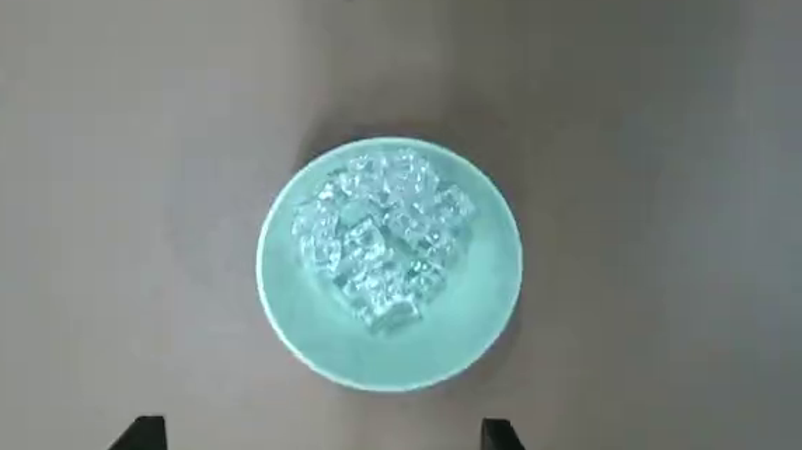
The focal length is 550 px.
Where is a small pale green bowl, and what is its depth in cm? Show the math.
Location: (467, 318)
Opposite edges: (257, 264), (522, 264)
Size in pixels = 522 - 257 = 265 px
Actual size ≈ 13.5 cm
Depth = focal length × actual size / size in pixels = 550 × 13.5 / 265 = 28.0 cm
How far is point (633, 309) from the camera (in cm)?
33.2
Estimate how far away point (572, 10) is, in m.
0.289
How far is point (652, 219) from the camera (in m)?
0.317
